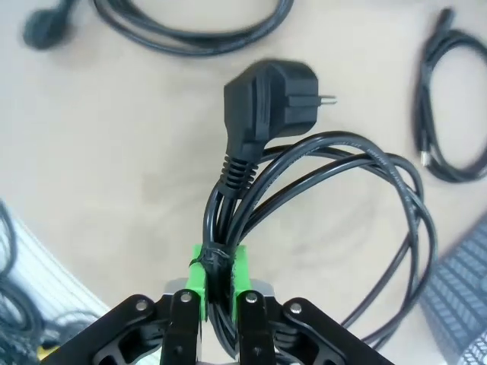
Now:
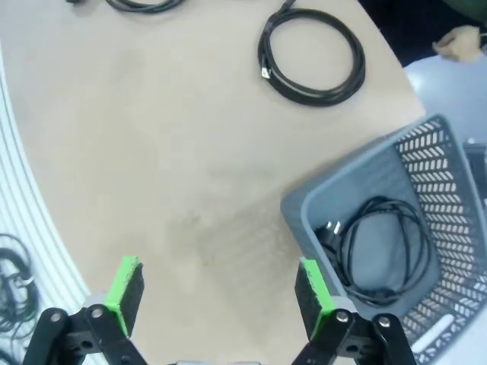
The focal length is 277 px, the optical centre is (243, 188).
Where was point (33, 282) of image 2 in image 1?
hidden
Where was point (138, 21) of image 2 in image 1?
[204, 67]
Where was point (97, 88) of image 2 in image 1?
[172, 206]
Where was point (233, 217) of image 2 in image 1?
[371, 310]
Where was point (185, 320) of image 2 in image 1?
out of view
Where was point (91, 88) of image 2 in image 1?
[160, 206]
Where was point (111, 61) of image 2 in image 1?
[179, 157]
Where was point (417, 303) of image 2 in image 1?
out of view
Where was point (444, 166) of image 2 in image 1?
out of view
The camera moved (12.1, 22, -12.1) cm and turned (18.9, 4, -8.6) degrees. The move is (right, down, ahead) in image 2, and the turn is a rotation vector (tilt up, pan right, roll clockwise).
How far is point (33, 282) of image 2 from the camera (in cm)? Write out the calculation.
Same point in image 1: hidden, so can't triangulate
Estimated depth ~ 44.2 cm
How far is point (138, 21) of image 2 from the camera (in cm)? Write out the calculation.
Same point in image 1: (204, 67)
Lens distortion: too large to triangulate
Estimated depth ~ 33.9 cm
